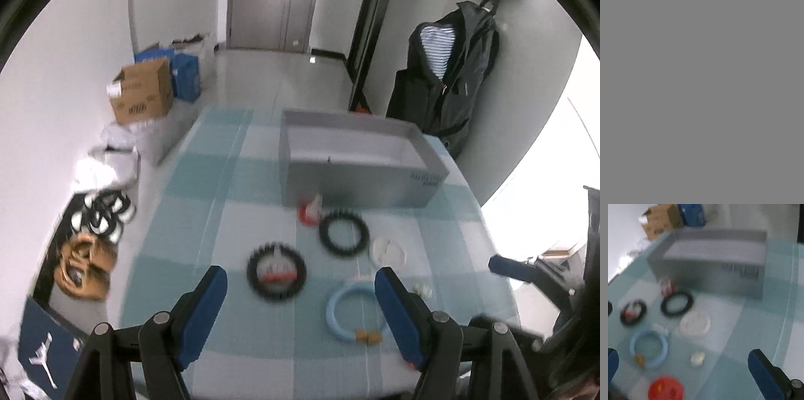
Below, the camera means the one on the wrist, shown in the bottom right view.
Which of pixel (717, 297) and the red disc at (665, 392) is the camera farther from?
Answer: Pixel (717, 297).
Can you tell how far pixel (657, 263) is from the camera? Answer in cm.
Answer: Around 23.3 cm.
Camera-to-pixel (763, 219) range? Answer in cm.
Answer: Around 131.9 cm.
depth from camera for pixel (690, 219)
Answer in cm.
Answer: Around 118.6 cm.
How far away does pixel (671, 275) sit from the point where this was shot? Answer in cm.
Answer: Around 24.2 cm.
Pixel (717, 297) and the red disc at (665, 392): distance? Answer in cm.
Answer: Around 14.9 cm.
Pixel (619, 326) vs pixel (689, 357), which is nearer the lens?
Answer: Pixel (689, 357).
